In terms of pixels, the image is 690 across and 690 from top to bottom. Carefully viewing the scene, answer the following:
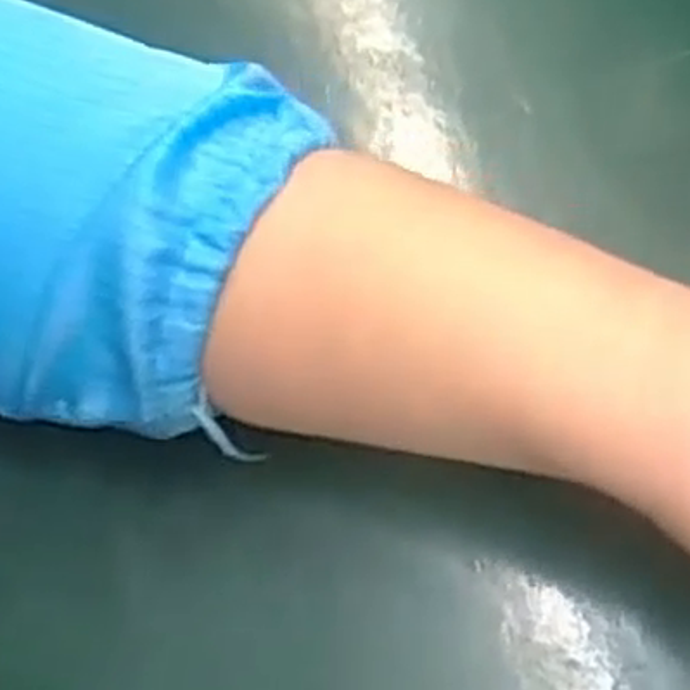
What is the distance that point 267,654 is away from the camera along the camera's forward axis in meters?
0.34

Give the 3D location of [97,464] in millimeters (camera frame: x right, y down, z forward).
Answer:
(-66, 31, 346)

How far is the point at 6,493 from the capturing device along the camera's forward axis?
1.137 ft

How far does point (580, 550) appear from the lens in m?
0.32

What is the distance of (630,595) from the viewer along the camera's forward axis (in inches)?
12.50

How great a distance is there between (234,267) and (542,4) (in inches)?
6.97

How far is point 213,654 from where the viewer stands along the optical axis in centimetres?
33.7

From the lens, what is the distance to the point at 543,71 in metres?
0.39

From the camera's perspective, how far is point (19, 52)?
331mm

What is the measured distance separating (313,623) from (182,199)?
0.12 meters

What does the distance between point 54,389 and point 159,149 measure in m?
0.07

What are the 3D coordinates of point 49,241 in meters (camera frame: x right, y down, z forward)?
(-0.071, -0.026, 0.302)

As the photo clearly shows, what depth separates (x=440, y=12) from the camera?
41.0cm

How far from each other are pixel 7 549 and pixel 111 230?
0.10 meters

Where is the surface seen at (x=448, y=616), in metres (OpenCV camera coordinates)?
(0.029, 0.071, 0.329)

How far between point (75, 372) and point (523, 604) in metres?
0.13

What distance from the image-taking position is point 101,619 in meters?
0.34
